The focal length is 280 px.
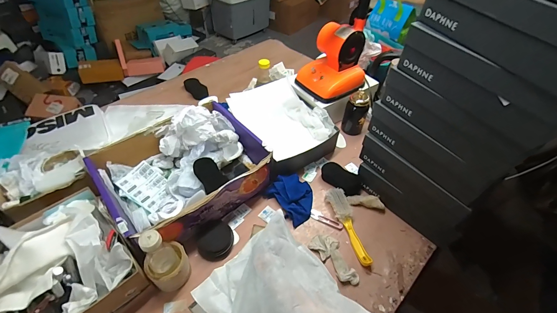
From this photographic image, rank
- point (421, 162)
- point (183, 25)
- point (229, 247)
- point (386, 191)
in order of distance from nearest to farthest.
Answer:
point (421, 162) < point (229, 247) < point (386, 191) < point (183, 25)

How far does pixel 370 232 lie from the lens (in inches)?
29.91

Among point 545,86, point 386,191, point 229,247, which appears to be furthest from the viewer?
point 386,191

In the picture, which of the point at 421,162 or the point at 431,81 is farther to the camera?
the point at 421,162

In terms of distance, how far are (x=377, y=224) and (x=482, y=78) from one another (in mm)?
451

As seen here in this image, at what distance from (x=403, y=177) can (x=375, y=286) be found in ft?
0.909

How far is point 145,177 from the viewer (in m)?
0.810

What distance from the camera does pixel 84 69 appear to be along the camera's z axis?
2143 mm

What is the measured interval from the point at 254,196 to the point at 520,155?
608 millimetres

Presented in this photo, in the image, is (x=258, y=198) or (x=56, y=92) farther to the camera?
(x=56, y=92)

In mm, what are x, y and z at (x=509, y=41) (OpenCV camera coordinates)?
(340, -169, 413)

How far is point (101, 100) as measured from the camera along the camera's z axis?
219.1 cm

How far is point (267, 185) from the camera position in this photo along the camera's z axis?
2.768 ft

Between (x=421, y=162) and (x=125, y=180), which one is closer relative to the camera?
(x=421, y=162)

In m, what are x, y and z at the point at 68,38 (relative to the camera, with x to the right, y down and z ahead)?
(-1.695, -0.951, 2.260)

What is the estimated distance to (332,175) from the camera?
88.0 centimetres

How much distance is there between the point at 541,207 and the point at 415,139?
0.610 meters

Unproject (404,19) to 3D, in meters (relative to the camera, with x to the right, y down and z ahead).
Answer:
(0.523, -0.566, 1.160)

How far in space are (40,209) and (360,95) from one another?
964mm

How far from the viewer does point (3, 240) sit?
0.611 m

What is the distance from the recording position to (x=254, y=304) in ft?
1.322

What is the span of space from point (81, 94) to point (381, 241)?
7.967 ft

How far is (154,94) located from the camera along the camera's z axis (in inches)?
46.99
